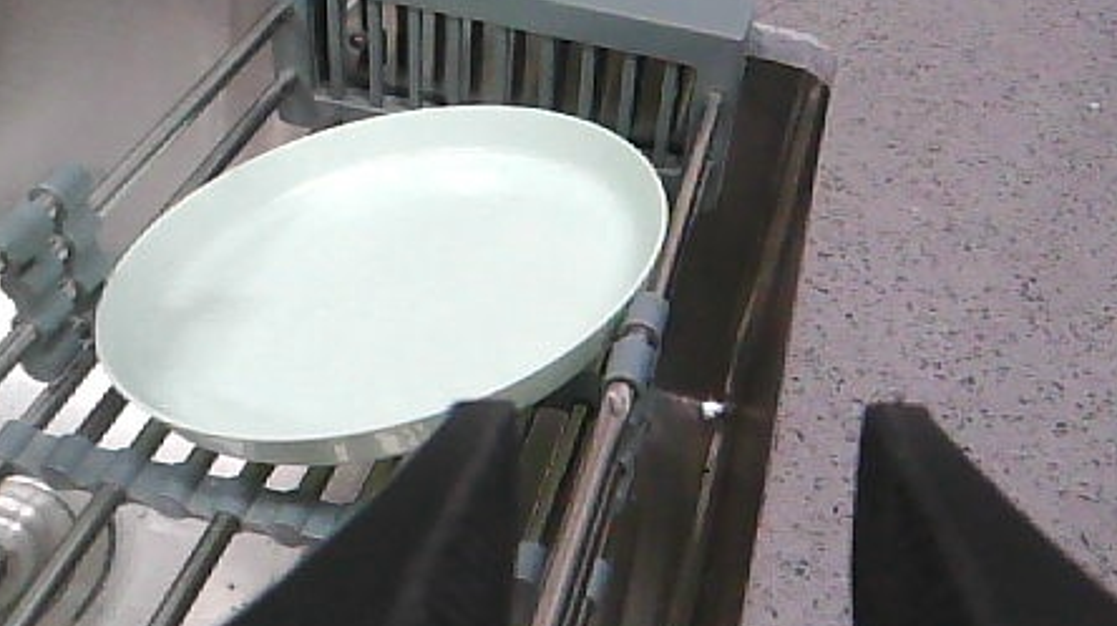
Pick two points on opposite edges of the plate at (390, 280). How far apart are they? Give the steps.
True size ≈ 17.8 cm
Edges: (113, 384), (658, 181)
Size in the image = sqrt((658 - 113)^2 + (384 - 181)^2) = 582 px
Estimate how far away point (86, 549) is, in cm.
34.8
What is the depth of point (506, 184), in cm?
46.4
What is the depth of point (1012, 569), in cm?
8.7
